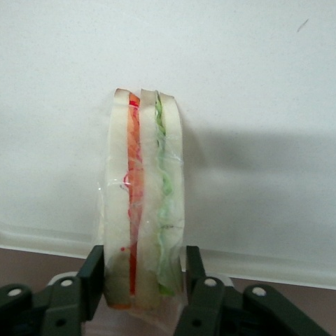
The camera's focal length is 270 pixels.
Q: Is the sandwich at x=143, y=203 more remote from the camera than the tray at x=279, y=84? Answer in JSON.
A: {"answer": false}
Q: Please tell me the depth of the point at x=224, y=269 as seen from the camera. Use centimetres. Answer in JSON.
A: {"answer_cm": 24.7}
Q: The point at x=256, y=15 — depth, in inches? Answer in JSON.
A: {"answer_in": 7.4}
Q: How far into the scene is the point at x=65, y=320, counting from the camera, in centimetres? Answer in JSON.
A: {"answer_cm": 8.6}
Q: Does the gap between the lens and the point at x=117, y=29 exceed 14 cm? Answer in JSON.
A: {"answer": true}
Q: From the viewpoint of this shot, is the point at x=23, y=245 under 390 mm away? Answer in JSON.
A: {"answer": true}
